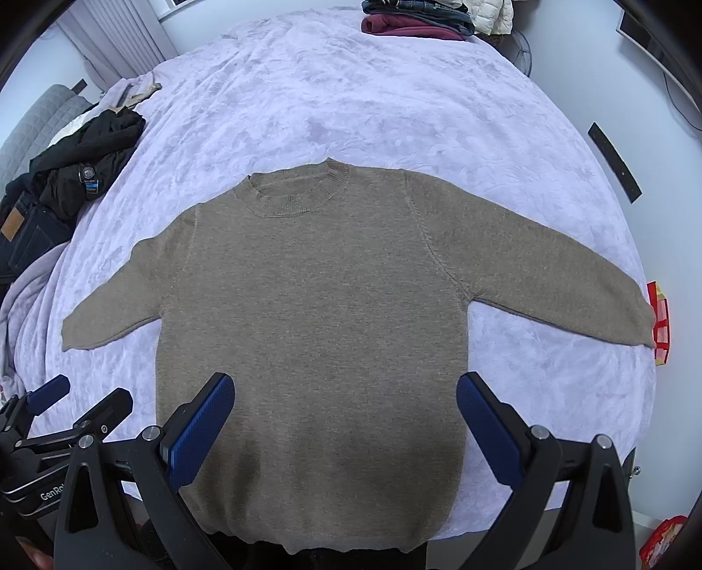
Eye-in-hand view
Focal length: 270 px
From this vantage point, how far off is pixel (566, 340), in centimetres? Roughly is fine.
About 24 centimetres.
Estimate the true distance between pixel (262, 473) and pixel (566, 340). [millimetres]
About 394 millimetres.
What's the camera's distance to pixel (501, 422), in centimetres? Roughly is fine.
About 7 centimetres.
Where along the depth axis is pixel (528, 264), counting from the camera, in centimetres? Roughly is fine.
About 28 centimetres.
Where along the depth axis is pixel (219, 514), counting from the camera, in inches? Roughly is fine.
About 10 inches.
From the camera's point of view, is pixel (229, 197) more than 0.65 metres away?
No.
